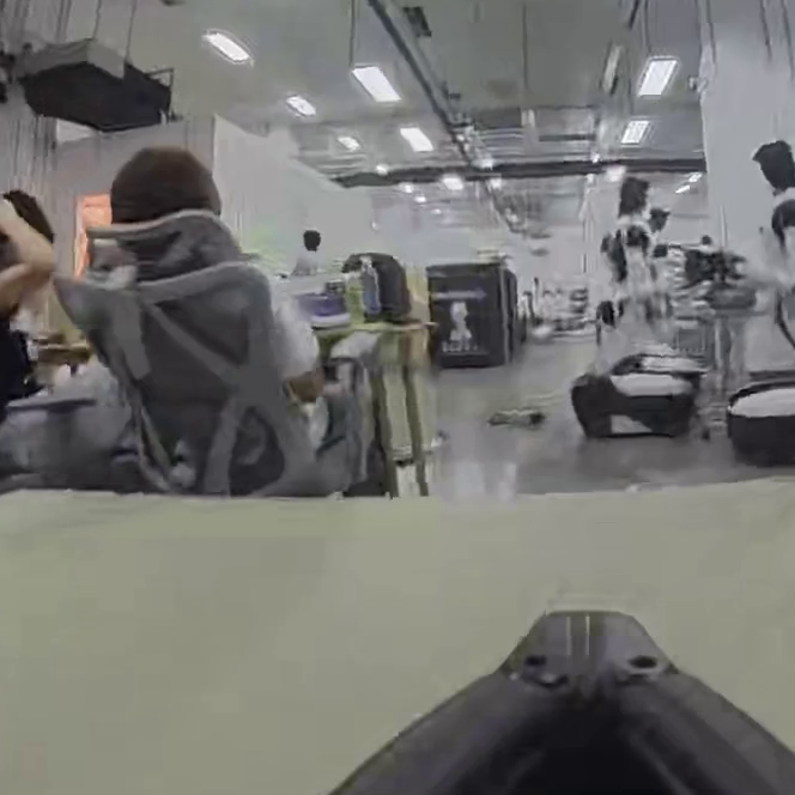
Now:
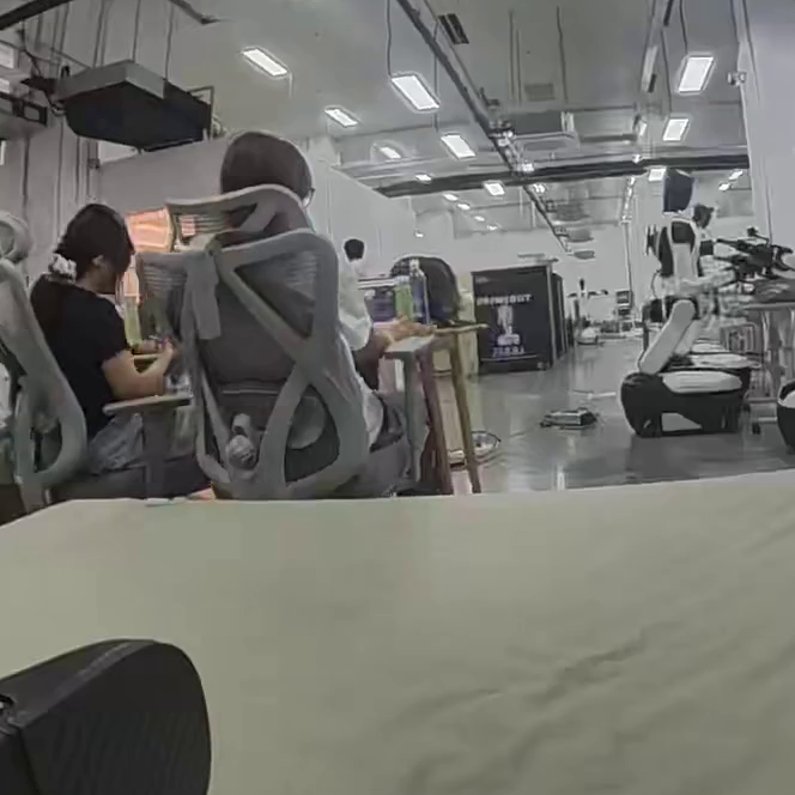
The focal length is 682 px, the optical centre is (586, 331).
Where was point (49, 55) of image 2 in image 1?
[11, 31]
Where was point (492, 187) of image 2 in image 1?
[450, 181]
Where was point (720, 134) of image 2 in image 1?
[679, 138]
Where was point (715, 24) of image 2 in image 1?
[679, 29]
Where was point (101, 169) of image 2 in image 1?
[58, 149]
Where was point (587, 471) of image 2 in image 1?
[536, 470]
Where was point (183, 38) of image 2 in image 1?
[146, 19]
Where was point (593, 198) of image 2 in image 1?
[550, 196]
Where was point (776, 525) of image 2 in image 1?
[716, 542]
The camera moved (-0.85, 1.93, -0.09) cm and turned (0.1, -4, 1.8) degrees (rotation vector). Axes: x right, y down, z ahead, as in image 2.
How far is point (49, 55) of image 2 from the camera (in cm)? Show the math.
Same point in image 1: (11, 31)
Lens distortion: too large to triangulate
Depth ≈ 564.7 cm
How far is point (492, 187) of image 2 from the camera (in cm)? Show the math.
Same point in image 1: (450, 181)
Lens distortion: small
Without the rotation = (450, 181) rotated by (-0.1, 4, -1.8) degrees = (494, 188)
Disparity in x = 494 - 492 = 2 px, too small to triangulate
Depth ≈ 797.9 cm
